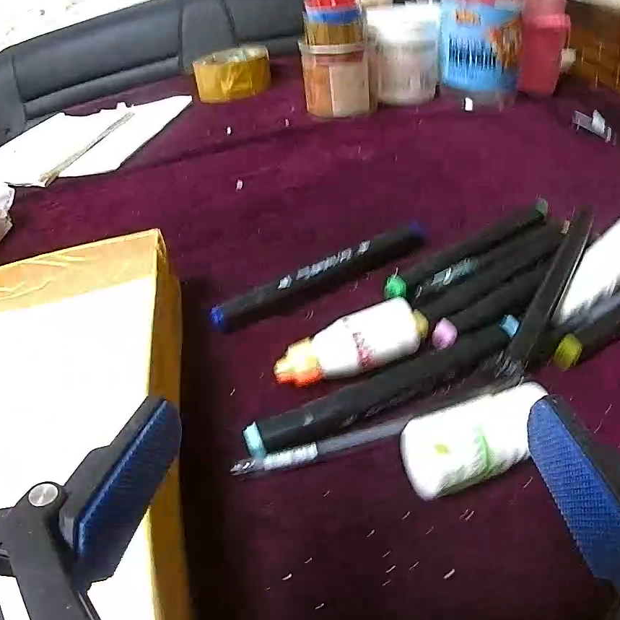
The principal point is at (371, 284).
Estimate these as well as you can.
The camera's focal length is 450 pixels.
With the camera at the origin and axes x right, y down, z forward, what are the coordinates of the green label in centimeters? (4.5, 6.6, 15.9)
Hey, could you tell me where the orange-capped white bottle sits relative to the gripper camera? Give me x, y, z in centimeters, with the axes defined as x right, y down, z forward. (0.1, 3.7, 20.8)
